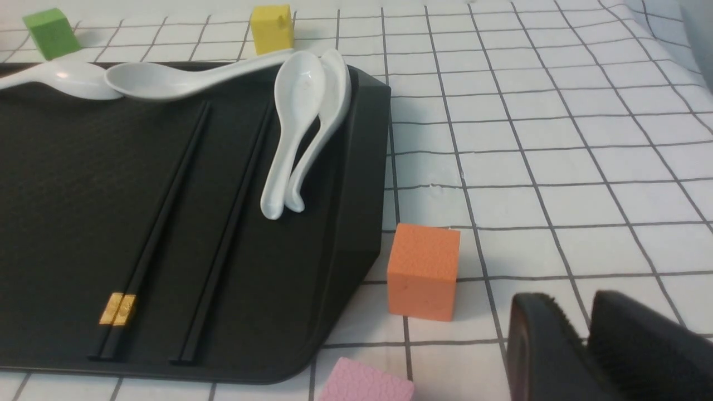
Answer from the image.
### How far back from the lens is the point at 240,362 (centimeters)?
22.5 cm

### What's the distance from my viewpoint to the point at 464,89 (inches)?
15.6 in

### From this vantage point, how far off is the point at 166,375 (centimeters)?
21.8 cm

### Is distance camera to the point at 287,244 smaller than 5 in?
no

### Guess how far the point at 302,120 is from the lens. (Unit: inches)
14.1 in

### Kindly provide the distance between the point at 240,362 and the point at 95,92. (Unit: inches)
10.5 in

